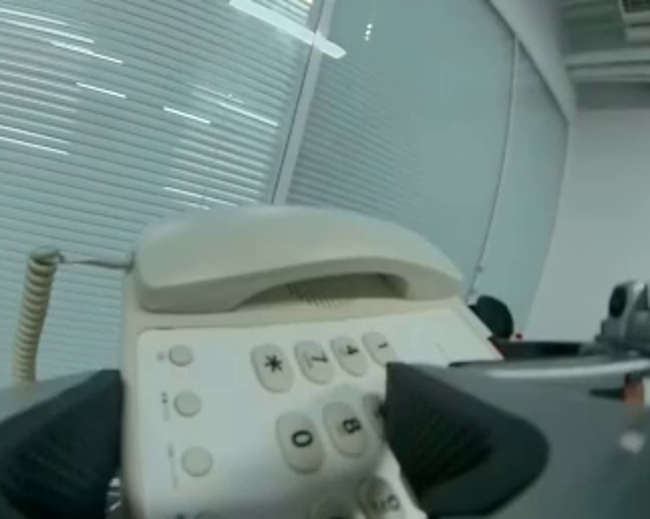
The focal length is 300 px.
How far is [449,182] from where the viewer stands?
1123mm

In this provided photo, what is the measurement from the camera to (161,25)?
469mm

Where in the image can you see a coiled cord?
(29, 316)

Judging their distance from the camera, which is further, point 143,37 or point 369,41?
point 369,41

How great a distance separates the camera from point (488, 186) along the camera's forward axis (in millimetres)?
1299

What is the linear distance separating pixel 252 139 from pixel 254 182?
10.2 cm

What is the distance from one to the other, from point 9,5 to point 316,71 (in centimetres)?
72.7

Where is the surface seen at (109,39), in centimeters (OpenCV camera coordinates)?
(-41.3, -45.3, 41.5)

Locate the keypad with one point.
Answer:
(325, 429)

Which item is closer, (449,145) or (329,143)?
(329,143)

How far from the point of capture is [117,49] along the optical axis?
43.2 cm

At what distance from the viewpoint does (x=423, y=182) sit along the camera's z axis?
103.4cm

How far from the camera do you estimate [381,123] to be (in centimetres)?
86.6

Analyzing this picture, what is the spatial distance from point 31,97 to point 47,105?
0.039m

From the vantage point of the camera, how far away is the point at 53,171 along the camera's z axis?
1.403ft

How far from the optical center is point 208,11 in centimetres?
51.6

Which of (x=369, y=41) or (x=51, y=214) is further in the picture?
(x=369, y=41)

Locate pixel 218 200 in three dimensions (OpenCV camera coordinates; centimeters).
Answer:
(-24.2, -13.7, 65.9)

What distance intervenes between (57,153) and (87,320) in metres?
0.381
